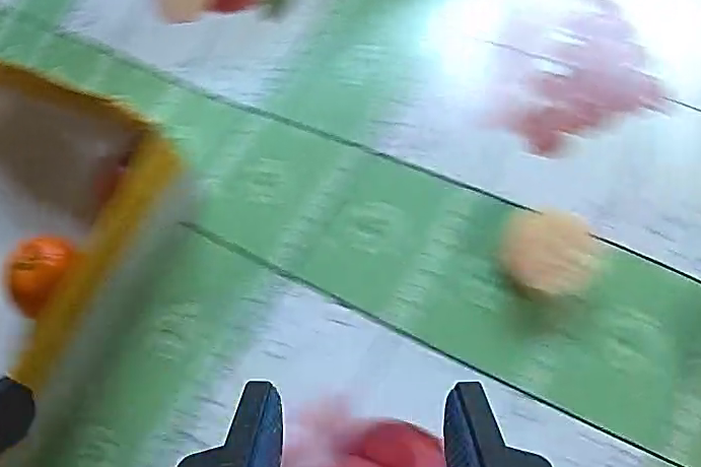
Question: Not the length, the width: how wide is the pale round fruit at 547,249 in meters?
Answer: About 0.031 meters

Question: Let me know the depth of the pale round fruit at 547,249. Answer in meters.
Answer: About 0.191 meters

